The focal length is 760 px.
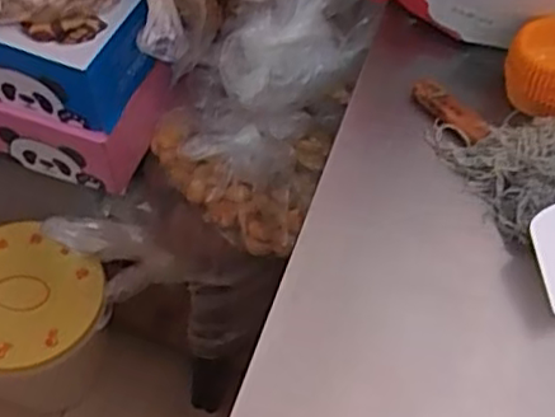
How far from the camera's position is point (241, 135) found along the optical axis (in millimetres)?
997

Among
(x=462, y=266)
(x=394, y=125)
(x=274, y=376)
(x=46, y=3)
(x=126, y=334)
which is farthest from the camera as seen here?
(x=126, y=334)

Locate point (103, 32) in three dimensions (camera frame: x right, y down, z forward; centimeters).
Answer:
(-20.3, -20.5, 88.5)

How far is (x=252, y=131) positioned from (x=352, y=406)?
48.4cm

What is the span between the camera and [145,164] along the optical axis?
1.110 metres

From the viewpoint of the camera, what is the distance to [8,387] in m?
1.403

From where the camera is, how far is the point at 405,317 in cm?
63.1

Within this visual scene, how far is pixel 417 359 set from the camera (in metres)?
0.610

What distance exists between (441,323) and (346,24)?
1.488ft

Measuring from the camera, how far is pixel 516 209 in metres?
0.648

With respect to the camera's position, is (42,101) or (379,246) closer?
(379,246)

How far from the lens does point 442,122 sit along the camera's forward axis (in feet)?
2.330

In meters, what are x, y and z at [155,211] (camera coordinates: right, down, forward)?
(-0.176, 0.005, 1.099)

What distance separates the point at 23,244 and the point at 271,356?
765 mm

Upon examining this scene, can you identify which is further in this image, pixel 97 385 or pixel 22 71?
pixel 97 385

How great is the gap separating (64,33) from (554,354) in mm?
641

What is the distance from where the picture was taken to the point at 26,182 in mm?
1413

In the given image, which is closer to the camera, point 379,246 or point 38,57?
point 379,246

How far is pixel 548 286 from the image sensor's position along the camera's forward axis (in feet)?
1.978

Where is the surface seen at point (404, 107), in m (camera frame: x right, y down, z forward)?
(0.121, -0.097, 0.731)

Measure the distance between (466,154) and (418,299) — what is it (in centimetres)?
14.4

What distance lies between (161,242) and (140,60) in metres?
0.301

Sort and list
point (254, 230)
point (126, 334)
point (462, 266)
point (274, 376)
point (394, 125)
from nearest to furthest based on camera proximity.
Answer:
point (274, 376) < point (462, 266) < point (394, 125) < point (254, 230) < point (126, 334)
